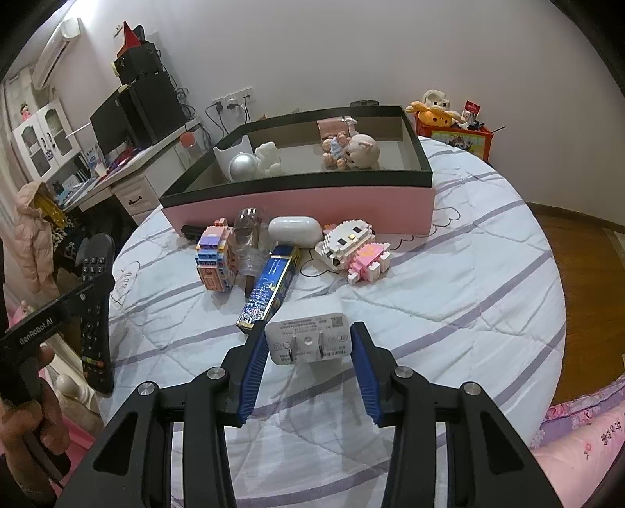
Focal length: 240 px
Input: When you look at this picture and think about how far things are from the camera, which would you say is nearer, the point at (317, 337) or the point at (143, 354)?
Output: The point at (317, 337).
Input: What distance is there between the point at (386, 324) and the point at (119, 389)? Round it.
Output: About 0.23 metres.
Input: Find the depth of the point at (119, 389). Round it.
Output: About 0.14 metres.
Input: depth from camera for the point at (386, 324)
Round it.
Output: About 0.14 metres.
